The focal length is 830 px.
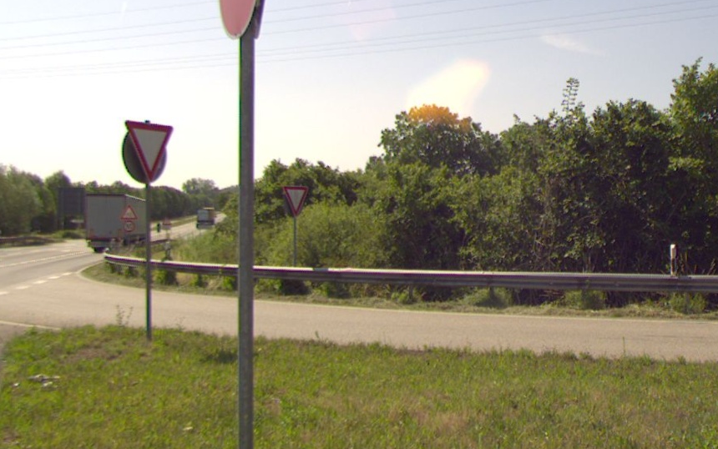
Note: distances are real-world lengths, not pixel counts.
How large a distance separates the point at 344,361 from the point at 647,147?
1558cm

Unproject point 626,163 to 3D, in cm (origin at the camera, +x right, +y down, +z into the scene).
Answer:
(754, -168, 2258)

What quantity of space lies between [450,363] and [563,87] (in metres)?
14.0

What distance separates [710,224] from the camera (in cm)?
2536

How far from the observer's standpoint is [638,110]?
850 inches

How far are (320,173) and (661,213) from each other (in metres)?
35.9

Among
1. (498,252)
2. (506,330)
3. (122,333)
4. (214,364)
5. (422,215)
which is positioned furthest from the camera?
(422,215)

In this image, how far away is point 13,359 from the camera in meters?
9.25

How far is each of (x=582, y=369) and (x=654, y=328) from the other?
5182 mm

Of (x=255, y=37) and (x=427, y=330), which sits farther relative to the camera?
(x=427, y=330)

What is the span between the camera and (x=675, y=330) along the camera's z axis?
486 inches

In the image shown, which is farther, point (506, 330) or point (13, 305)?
point (13, 305)

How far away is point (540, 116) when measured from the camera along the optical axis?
23.8 m

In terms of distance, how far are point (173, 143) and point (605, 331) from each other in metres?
6.81

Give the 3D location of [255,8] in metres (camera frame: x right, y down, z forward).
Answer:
(-0.51, -1.05, 4.37)

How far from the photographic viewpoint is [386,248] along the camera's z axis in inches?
1233

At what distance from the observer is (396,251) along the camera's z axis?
32.4 metres

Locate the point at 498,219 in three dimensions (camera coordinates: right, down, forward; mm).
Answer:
(4118, -156, 24054)

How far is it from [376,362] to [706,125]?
14.5 metres

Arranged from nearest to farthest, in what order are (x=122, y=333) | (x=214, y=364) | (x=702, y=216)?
(x=214, y=364), (x=122, y=333), (x=702, y=216)

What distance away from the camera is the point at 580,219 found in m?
22.6

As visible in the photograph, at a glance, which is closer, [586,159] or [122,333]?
[122,333]

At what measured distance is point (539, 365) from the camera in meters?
8.51
